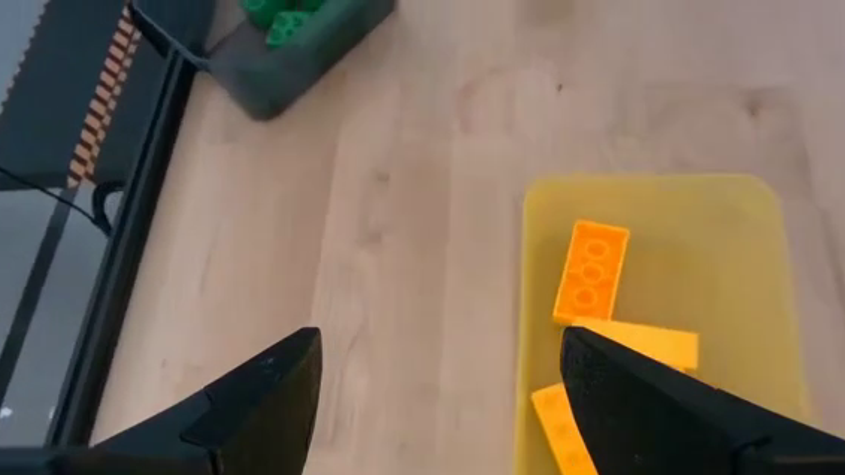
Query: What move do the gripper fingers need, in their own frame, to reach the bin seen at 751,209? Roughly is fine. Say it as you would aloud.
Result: right by eighteen centimetres, then up by zero centimetres, then forward by fifteen centimetres
